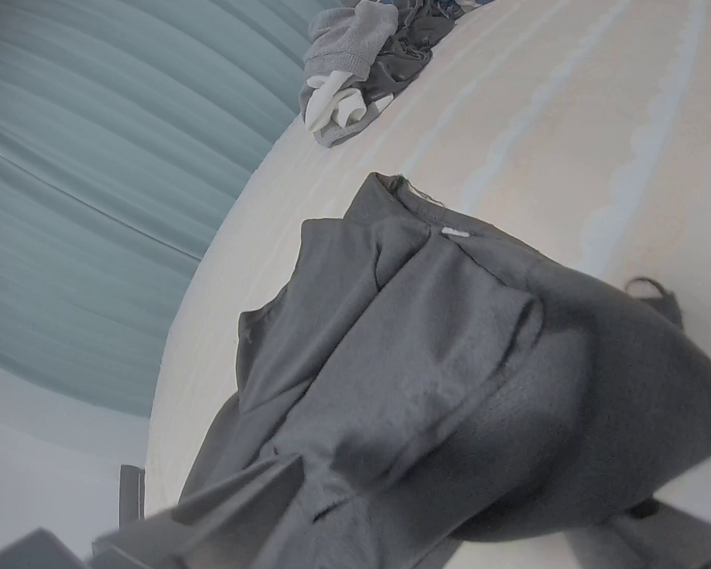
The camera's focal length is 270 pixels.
The Euclidean distance from the surface at (242, 104) to the surface at (236, 117) measures 8 centimetres.
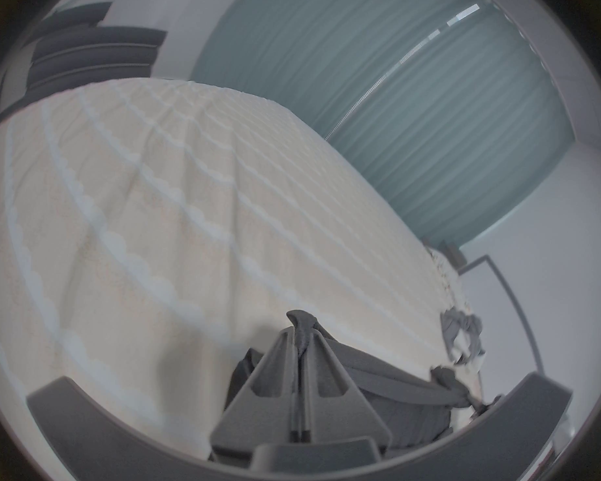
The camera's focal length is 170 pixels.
The Euclidean distance from the surface at (358, 203) to the surface at (333, 98) measures 115 centimetres.
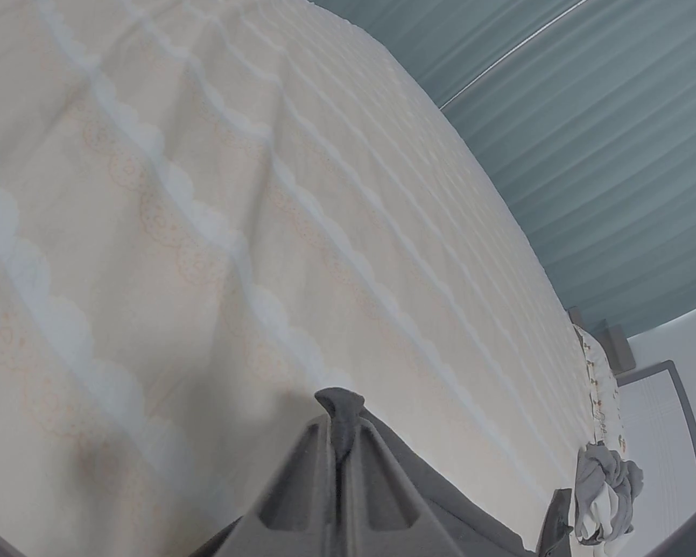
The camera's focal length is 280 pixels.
The Euclidean distance from the surface at (468, 180) to the surface at (421, 199) measures 38 centimetres.
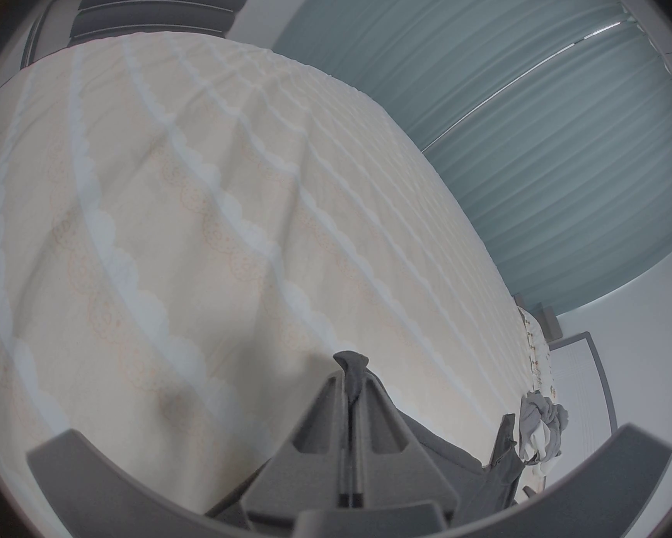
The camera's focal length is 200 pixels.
The Euclidean distance from the surface at (279, 118) to the surface at (343, 139) measures 13 centimetres.
